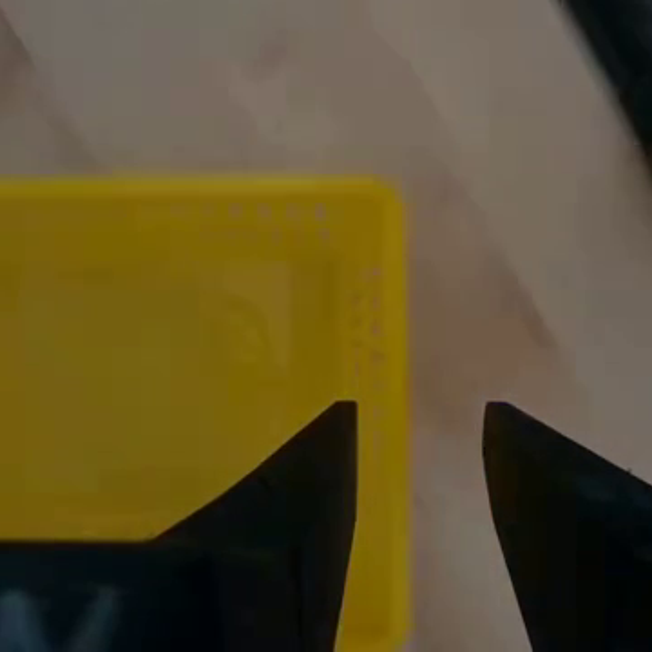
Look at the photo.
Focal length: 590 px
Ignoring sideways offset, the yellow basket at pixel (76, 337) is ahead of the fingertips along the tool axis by 2.9 inches.
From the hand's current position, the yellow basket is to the left.
